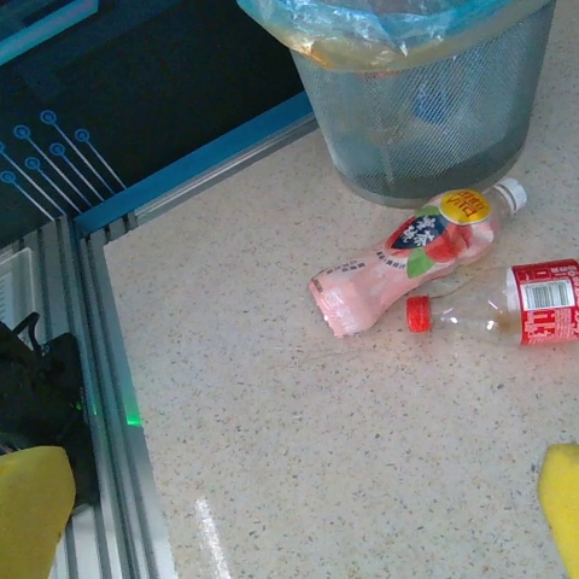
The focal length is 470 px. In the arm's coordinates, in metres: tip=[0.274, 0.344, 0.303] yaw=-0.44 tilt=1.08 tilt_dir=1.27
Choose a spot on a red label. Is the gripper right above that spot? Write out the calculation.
Red label: at (554, 298)
Where the gripper would land: (413, 574)
Error right in the picture: about 0.127 m
Error up in the picture: about 0.164 m
Picture right, in the arm's axes = (cos(yaw), sin(yaw)) = (cos(-0.44), sin(-0.44)) = (0.905, -0.426)
Picture up, in the arm's axes = (-sin(yaw), cos(yaw)) = (0.426, 0.905)
Move = error right * picture right + error up * picture up = 0.127 * (0.905, -0.426) + 0.164 * (0.426, 0.905) = (0.185, 0.094) m
New position = tip + move = (0.274, 0.344) + (0.185, 0.094) = (0.459, 0.438) m
Length of the move = sqrt(0.185^2 + 0.094^2) = 0.208 m
Lined up (within 0.02 m)? 0.208 >= 0.02, so no
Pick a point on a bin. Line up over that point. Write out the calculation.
Bin: at (422, 111)
Where the gripper would land: (413, 574)
Error right in the picture: about 0.062 m
Error up in the picture: about 0.313 m
Picture right, in the arm's axes = (cos(yaw), sin(yaw)) = (cos(-0.44), sin(-0.44)) = (0.905, -0.426)
Picture up, in the arm's axes = (-sin(yaw), cos(yaw)) = (0.426, 0.905)
Move = error right * picture right + error up * picture up = 0.062 * (0.905, -0.426) + 0.313 * (0.426, 0.905) = (0.189, 0.257) m
New position = tip + move = (0.274, 0.344) + (0.189, 0.257) = (0.463, 0.601) m
Length of the move = sqrt(0.189^2 + 0.257^2) = 0.319 m
Lined up before the move (within 0.02 m)? 0.319 >= 0.02, so no
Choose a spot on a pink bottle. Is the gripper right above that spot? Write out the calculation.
Pink bottle: at (452, 232)
Where the gripper would land: (413, 574)
Error right in the picture: about 0.071 m
Error up in the picture: about 0.239 m
Picture right, in the arm's axes = (cos(yaw), sin(yaw)) = (cos(-0.44), sin(-0.44)) = (0.905, -0.426)
Picture up, in the arm's axes = (-sin(yaw), cos(yaw)) = (0.426, 0.905)
Move = error right * picture right + error up * picture up = 0.071 * (0.905, -0.426) + 0.239 * (0.426, 0.905) = (0.166, 0.186) m
New position = tip + move = (0.274, 0.344) + (0.166, 0.186) = (0.440, 0.530) m
Length of the move = sqrt(0.166^2 + 0.186^2) = 0.249 m
Lined up (within 0.02 m)? 0.249 >= 0.02, so no
